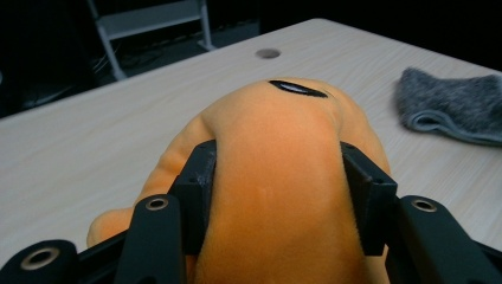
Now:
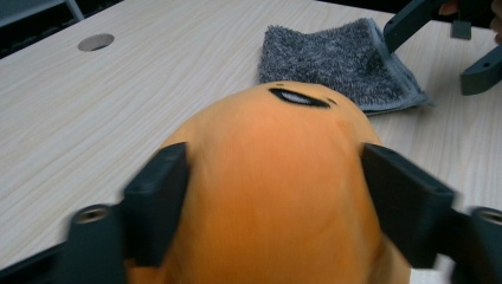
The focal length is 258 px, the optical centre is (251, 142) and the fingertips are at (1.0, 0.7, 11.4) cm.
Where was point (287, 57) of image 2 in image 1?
[423, 90]
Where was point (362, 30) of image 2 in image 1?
[492, 83]
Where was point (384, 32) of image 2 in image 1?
out of view
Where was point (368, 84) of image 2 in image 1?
[493, 121]
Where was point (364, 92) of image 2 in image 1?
[487, 126]
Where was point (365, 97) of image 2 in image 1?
[488, 129]
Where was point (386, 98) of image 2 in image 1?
out of view
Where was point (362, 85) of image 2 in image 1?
[487, 121]
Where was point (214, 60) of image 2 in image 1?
[358, 83]
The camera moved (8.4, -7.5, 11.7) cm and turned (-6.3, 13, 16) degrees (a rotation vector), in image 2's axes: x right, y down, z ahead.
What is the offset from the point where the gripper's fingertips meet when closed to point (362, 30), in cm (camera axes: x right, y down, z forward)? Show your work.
Match in image 1: (492, 83)
Lens distortion: small, but the parallax is too slight for a reliable depth
Depth by eye ≈ 27.5 cm
Right of the camera ≈ 12.0 cm
Down from the camera ≈ -12.1 cm
Offset = (right, down, depth) − fingertips = (12.0, -12.1, 27.5) − (1.0, 0.7, 11.4) = (11.0, -12.8, 16.1) cm
Between the fingers? no
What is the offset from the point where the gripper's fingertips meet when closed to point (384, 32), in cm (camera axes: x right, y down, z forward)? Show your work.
Match in image 1: out of view, so can't triangulate
Depth by eye ≈ 20.9 cm
Right of the camera ≈ 10.9 cm
Down from the camera ≈ -9.0 cm
Offset = (right, down, depth) − fingertips = (10.9, -9.0, 20.9) − (1.0, 0.7, 11.4) = (9.9, -9.7, 9.5) cm
Between the fingers? no
